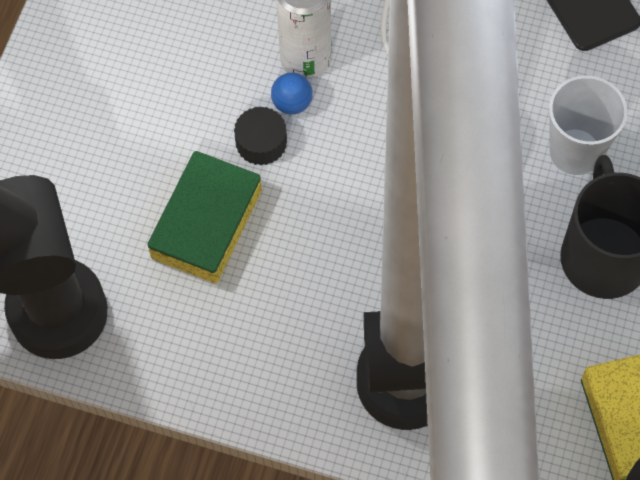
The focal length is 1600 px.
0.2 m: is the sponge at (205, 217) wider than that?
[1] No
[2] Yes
1
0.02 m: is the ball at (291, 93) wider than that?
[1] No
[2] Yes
2
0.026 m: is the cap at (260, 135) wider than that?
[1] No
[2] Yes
2
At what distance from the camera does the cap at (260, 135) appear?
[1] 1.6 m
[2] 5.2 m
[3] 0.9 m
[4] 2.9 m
1
